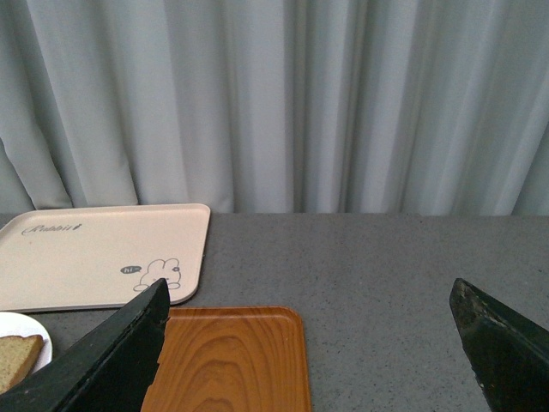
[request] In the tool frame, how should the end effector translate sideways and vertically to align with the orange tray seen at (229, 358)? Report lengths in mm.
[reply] left 62 millimetres; down 279 millimetres
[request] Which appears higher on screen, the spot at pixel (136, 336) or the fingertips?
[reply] the fingertips
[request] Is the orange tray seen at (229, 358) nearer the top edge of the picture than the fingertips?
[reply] no
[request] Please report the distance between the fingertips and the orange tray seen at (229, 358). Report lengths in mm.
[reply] 338 millimetres
